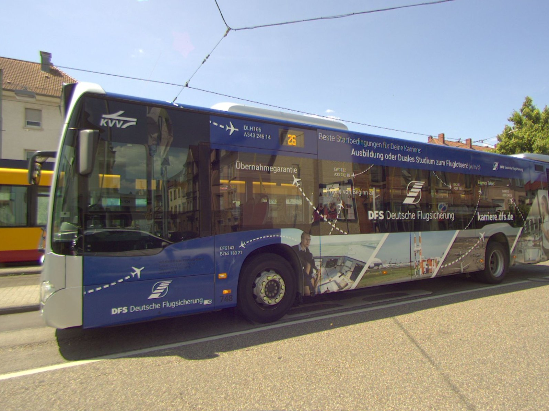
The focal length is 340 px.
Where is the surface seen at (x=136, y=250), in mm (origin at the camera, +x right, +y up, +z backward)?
(-1597, -497, -3901)

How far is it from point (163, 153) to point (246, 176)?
3.21 m

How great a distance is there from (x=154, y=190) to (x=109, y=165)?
6.64 feet

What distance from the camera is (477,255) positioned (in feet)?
24.1

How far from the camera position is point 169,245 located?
4.05 meters

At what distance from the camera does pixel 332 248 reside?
17.5 feet

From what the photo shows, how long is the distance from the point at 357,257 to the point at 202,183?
285cm

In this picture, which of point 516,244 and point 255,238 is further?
point 516,244

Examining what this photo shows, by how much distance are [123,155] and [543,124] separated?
46.1 metres

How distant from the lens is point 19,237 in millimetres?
10147

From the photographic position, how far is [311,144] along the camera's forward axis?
5230 mm

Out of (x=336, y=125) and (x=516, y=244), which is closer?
(x=336, y=125)

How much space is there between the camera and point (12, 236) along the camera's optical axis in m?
10.1

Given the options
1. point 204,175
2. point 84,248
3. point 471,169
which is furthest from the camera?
point 471,169

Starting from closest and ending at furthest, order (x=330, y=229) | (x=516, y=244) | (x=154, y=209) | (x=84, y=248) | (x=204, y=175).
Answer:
(x=84, y=248) < (x=204, y=175) < (x=154, y=209) < (x=330, y=229) < (x=516, y=244)

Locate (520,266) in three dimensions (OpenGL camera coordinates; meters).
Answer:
(7.07, -1.70, -9.75)

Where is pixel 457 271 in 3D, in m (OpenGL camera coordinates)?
(4.13, -1.43, -7.67)

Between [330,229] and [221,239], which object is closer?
[221,239]

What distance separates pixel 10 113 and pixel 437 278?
28627mm

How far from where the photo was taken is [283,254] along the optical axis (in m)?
5.31

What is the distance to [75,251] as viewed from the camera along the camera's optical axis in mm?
3487

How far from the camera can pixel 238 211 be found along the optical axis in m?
5.48

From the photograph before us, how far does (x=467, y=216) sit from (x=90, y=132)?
715cm
